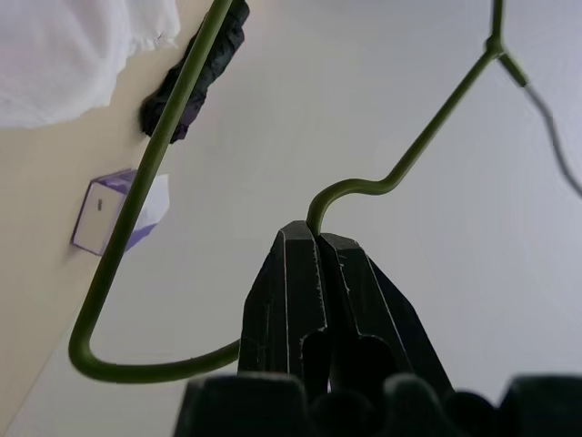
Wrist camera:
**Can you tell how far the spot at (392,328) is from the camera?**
6.1 cm

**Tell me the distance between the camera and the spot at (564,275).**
66.0 cm

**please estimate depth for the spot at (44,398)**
51.6 cm

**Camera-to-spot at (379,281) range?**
7.0 cm

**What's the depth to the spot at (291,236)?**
8.2 cm

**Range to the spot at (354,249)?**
7.6 cm

